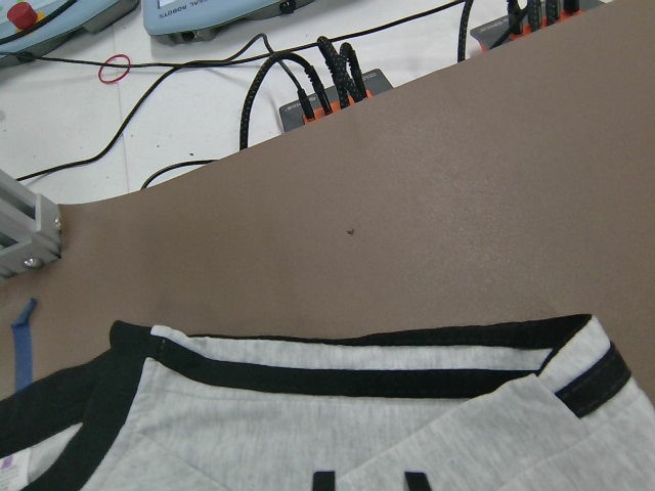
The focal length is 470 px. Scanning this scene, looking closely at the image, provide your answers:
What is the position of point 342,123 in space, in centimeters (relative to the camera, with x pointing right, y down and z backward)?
(0.8, -7.1, -27.7)

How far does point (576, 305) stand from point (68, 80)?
0.563m

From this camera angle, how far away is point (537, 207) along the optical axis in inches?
8.89

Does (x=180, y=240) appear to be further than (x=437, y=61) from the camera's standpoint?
No

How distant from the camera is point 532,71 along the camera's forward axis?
263 mm

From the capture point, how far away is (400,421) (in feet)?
0.634

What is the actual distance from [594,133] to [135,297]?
9.89 inches

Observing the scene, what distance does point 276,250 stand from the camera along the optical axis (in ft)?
0.810

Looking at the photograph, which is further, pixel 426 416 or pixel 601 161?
pixel 601 161

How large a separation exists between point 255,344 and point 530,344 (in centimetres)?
12.0

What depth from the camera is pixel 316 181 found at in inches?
10.30

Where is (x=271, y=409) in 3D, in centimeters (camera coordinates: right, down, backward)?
(-2.5, 7.3, -20.7)

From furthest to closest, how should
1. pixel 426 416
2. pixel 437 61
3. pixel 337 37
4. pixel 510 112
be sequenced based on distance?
pixel 337 37
pixel 437 61
pixel 510 112
pixel 426 416

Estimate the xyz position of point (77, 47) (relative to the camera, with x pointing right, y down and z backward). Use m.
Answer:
(-0.298, -0.233, -0.560)

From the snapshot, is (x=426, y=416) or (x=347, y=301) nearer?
(x=426, y=416)

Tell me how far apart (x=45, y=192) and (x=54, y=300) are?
0.248m

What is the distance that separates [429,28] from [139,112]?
0.297 m

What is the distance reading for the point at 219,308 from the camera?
0.239 m

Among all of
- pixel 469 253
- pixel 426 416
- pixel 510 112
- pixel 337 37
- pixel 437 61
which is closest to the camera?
pixel 426 416

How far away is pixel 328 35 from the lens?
0.465 meters

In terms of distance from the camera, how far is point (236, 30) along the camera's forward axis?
1.644 ft

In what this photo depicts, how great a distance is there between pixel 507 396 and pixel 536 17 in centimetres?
29.1

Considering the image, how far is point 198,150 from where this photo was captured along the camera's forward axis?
43.7 centimetres
